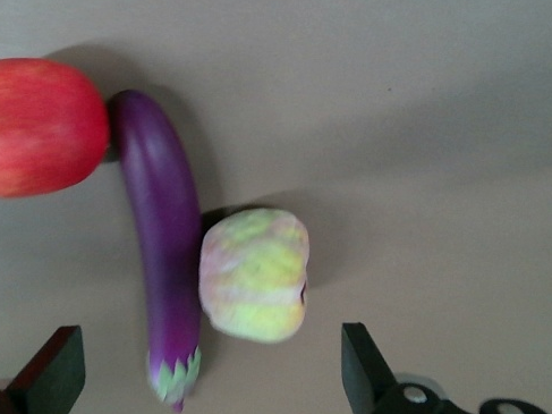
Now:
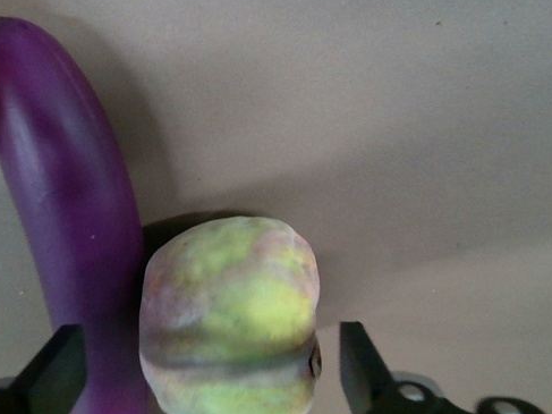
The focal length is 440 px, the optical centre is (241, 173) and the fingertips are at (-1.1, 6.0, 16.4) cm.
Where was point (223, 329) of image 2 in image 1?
[250, 272]
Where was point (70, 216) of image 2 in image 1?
[161, 206]
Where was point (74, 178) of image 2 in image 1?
[164, 185]
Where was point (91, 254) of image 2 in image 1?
[172, 230]
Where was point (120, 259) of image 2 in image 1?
[189, 233]
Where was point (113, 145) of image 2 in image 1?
[186, 166]
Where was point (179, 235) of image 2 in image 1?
[224, 218]
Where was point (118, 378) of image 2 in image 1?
[183, 306]
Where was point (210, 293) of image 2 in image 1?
[243, 252]
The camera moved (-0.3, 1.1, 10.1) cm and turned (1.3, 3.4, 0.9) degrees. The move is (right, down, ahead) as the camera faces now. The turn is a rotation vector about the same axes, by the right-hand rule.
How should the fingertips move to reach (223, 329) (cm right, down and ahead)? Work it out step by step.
In image 1: (250, 272)
Lens distortion: small
Without the rotation = (250, 272) rotated by (-1.3, -3.4, -0.9) degrees = (226, 283)
Parallax in y = 283 - 329 = -46 px
Pixels from centre = 283 - 173 = 110 px
Depth = (focal length * move down - pixels from centre * move ahead) / parallax = (440 * 1.1 - 110 * 10.1) / (-46) = (484 - 1111) / (-46) = -627 / (-46) = 13.6 cm
Right of the camera = (x - centre x) * depth / focal length = (223 - 241) * 13.6 / 440 = -0.6 cm
Down from the camera = (y - centre y) * depth / focal length = (329 - 173) * 13.6 / 440 = 4.8 cm
Offset = (right, down, depth) - fingertips = (-0.6, 4.8, 13.6) - (-1.1, 6.0, 16.4) = (0.5, -1.2, -2.8) cm
Between the fingers? maybe
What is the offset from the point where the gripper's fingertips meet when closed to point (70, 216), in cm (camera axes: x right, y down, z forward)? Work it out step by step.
In image 1: (161, 206)
Lens distortion: small
Without the rotation = (161, 206) rotated by (-1.3, -3.4, -0.9) degrees = (134, 218)
Parallax in x = 134 - 70 = 64 px
Pixels from centre = 134 - 241 = -107 px
Depth = (focal length * move right - pixels from centre * move ahead) / parallax = (440 * (-0.3) - (-107) * 10.1) / 64 = (-132 - (-1080.7)) / 64 = 948.7 / 64 = 14.8 cm
Right of the camera = (x - centre x) * depth / focal length = (70 - 241) * 14.8 / 440 = -5.8 cm
Down from the camera = (y - centre y) * depth / focal length = (216 - 173) * 14.8 / 440 = 1.4 cm
Offset = (right, down, depth) - fingertips = (-5.8, 1.4, 14.8) - (-1.1, 6.0, 16.4) = (-4.7, -4.6, -1.6) cm
Between the fingers? no
